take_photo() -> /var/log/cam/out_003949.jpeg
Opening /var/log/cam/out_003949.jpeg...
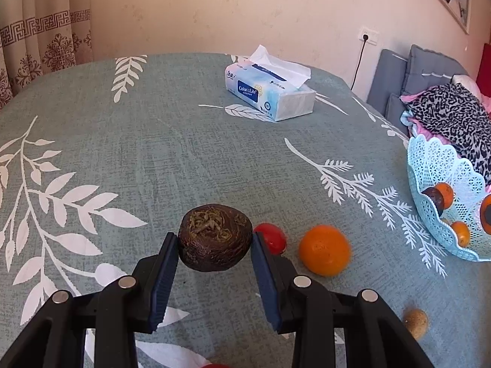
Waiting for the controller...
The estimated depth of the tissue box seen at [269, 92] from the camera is 11.5 in.
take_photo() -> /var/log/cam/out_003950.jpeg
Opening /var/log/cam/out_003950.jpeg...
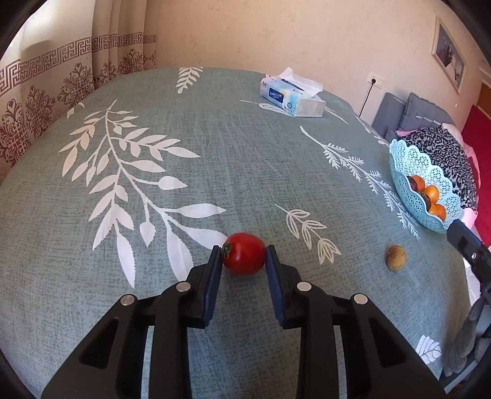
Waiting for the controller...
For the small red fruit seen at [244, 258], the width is 1.1 in.
